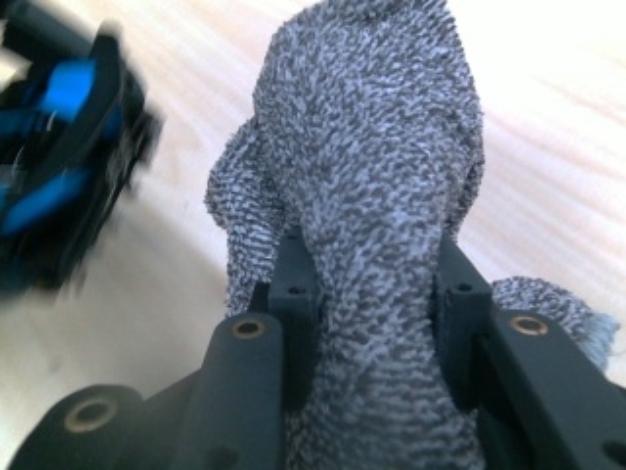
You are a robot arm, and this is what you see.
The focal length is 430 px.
> what is distance of the spot at [531, 429] to the camera
Use cm. Round it. Format: JSON
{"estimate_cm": 5}
> Are the camera and the spot at [615, 57] separated by more than 30 centimeters? Format: JSON
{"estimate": false}
> Looking at this photo, what's the depth of the spot at [552, 281] (cm)? Round it. Format: JSON
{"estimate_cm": 16}
> Camera distance of the spot at [429, 116] (cm)? Round it. Format: JSON
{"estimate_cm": 9}
> Can you measure the spot at [552, 281] to the spot at [531, 429] (cm)? Round it. Format: JSON
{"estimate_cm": 13}
> Check whether the distance from the camera to the spot at [437, 108] is below 20 centimeters. Format: JSON
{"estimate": true}
